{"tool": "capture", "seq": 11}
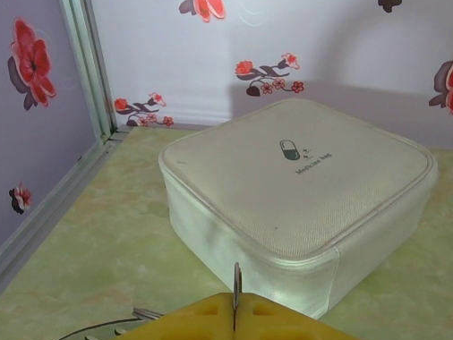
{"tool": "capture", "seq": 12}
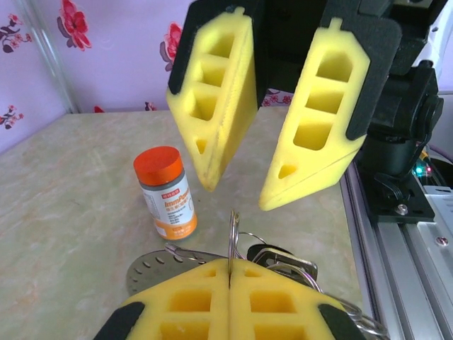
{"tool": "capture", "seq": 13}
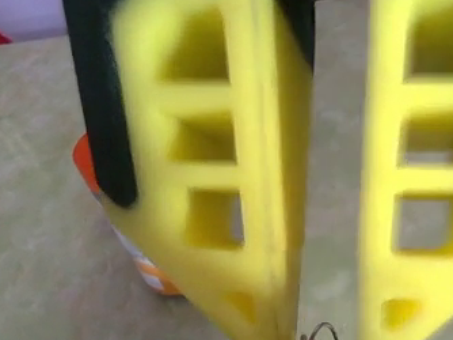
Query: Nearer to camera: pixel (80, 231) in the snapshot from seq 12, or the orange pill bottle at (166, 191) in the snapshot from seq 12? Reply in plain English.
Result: Comparing how far pixel (80, 231) in the snapshot from seq 12 and the orange pill bottle at (166, 191) in the snapshot from seq 12 are from the camera, the nearer is the orange pill bottle at (166, 191) in the snapshot from seq 12.
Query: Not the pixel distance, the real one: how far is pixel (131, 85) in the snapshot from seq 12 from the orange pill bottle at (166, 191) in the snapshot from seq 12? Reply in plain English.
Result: From pixel (131, 85) in the snapshot from seq 12 to the orange pill bottle at (166, 191) in the snapshot from seq 12 it is 571 millimetres.
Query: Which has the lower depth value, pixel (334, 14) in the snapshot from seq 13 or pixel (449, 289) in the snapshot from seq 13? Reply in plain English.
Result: Of pixel (334, 14) in the snapshot from seq 13 and pixel (449, 289) in the snapshot from seq 13, the shallower in depth is pixel (449, 289) in the snapshot from seq 13.
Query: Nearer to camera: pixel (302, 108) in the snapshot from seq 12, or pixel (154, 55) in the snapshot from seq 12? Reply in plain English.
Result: Between pixel (302, 108) in the snapshot from seq 12 and pixel (154, 55) in the snapshot from seq 12, the one closer to the camera is pixel (302, 108) in the snapshot from seq 12.
